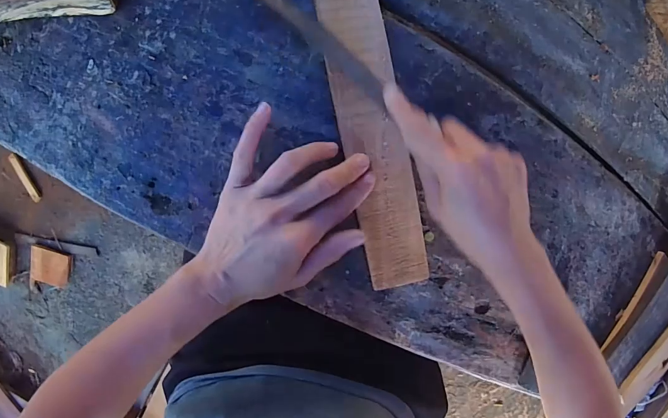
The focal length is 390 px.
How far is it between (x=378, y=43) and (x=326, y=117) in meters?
0.076

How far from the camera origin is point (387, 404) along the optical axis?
357 mm

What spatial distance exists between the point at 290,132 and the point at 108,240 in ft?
2.931

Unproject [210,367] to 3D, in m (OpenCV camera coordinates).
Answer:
(-0.139, 0.173, 0.390)

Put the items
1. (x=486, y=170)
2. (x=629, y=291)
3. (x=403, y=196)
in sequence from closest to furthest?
(x=486, y=170) < (x=403, y=196) < (x=629, y=291)

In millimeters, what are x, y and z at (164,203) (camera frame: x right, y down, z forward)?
(-145, -6, 310)

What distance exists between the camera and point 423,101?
1.063ft

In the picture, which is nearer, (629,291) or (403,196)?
(403,196)

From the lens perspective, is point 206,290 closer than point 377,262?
Yes

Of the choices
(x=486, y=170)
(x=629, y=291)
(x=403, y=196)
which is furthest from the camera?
(x=629, y=291)

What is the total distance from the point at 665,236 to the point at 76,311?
54.76 inches

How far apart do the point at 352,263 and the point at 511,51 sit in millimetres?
255

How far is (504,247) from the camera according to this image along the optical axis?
0.266 metres

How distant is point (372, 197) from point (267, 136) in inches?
3.89

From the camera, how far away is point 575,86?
13.35 inches

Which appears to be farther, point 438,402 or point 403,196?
point 438,402

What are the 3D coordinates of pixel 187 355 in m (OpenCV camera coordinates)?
(-0.169, 0.164, 0.395)

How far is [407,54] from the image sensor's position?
0.320 metres

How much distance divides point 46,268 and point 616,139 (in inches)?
52.50

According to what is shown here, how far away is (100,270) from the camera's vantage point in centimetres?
95.9

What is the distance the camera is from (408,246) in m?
0.321

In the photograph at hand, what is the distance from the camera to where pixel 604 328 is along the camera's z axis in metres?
0.368

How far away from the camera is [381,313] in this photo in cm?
34.0
